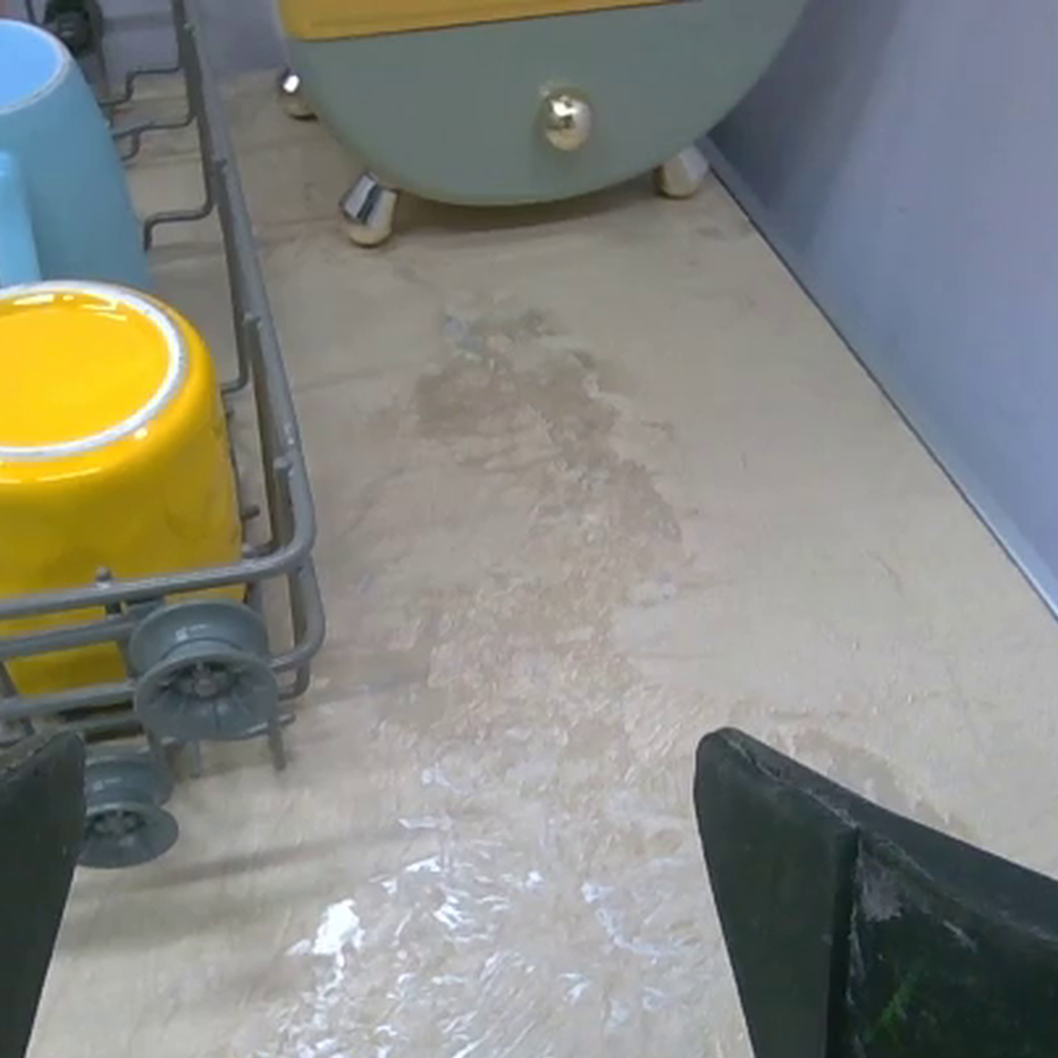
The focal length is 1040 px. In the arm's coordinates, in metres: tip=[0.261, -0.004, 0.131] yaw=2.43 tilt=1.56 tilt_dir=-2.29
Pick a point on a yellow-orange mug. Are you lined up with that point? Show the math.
Yellow-orange mug: pixel (51, 434)
Going straight down, the gripper lands at: (392, 1037)
Gap right in the picture: about -0.078 m
Gap up in the picture: about 0.104 m
Picture right, in the arm's axes = (cos(yaw), sin(yaw)) = (cos(2.43), sin(2.43)) = (-0.757, 0.653)
Picture up, in the arm's axes = (-sin(yaw), cos(yaw)) = (-0.653, -0.757)
Move = gap right * picture right + gap up * picture up = -0.078 * (-0.757, 0.653) + 0.104 * (-0.653, -0.757) = (-0.009, -0.130) m
New position = tip + move = (0.261, -0.004) + (-0.009, -0.130) = (0.252, -0.134) m
Distance to move = sqrt((-0.009)^2 + (-0.130)^2) = 0.130 m
Lined up (within 0.02 m)? 0.130 >= 0.02, so no
